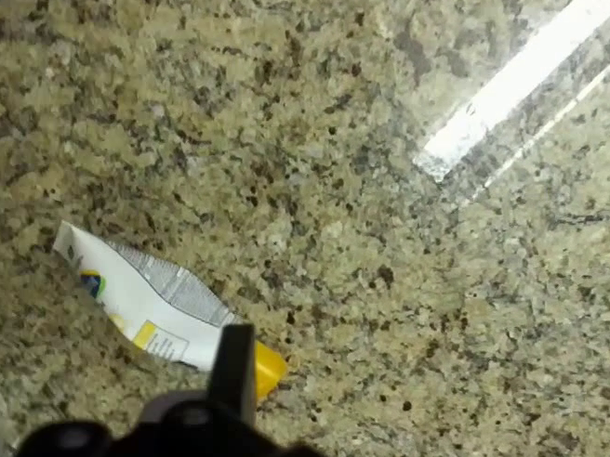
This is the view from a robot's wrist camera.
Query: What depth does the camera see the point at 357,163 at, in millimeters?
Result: Looks like 419 mm.
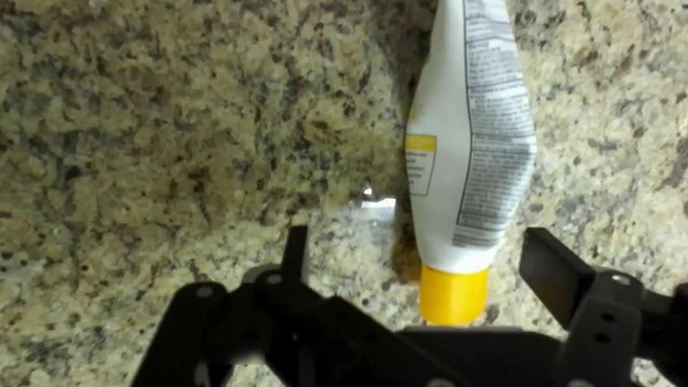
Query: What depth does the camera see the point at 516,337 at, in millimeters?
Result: Looks like 95 mm.
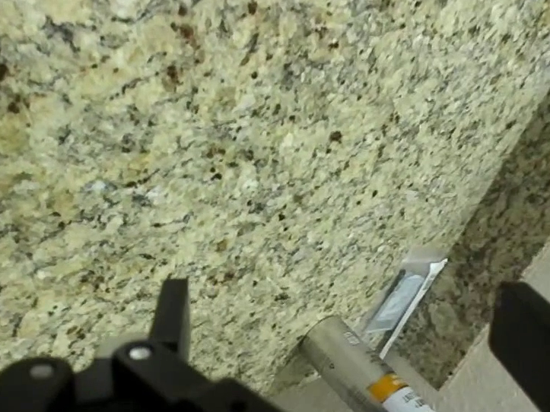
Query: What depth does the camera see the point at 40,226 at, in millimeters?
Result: Looks like 279 mm.
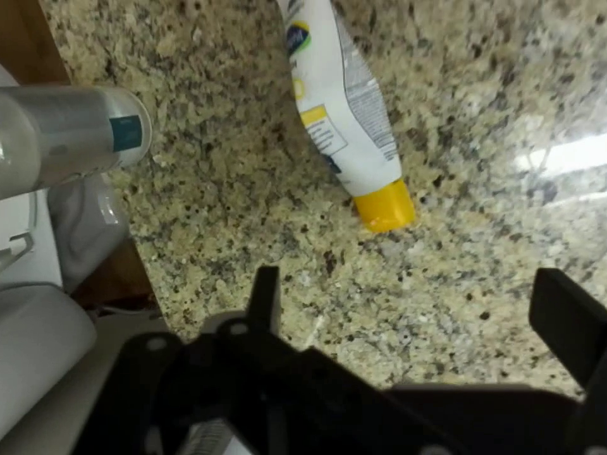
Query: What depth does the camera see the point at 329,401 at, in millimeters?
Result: Looks like 83 mm.
